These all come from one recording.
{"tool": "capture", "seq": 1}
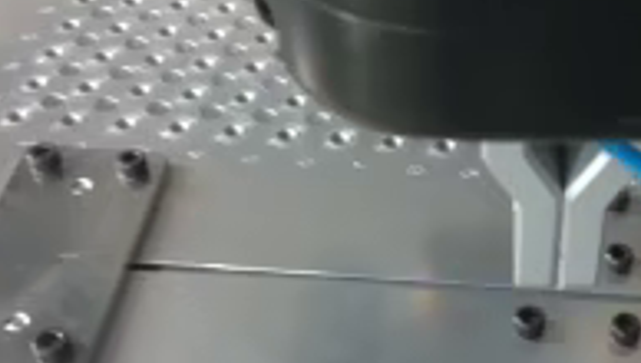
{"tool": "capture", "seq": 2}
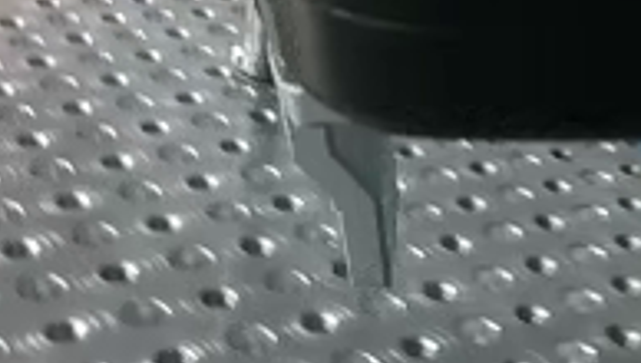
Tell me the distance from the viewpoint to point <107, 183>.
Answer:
23.3 cm
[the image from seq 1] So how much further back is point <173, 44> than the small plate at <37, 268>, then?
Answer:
9.3 cm
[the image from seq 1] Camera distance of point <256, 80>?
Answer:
40.9 cm
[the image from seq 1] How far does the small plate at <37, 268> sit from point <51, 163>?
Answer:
4.6 cm
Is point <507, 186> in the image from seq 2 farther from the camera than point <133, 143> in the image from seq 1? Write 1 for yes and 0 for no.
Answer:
0
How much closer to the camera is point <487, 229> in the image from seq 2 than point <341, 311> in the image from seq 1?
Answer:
8.5 cm
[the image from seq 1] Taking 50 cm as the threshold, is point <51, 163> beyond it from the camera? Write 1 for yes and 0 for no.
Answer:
0
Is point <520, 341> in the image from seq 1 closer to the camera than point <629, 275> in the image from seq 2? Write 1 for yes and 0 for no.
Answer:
0
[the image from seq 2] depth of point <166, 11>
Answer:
32.8 cm
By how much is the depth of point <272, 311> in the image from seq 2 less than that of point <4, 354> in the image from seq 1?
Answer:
11.3 cm
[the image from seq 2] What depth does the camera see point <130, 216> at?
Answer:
22.2 cm
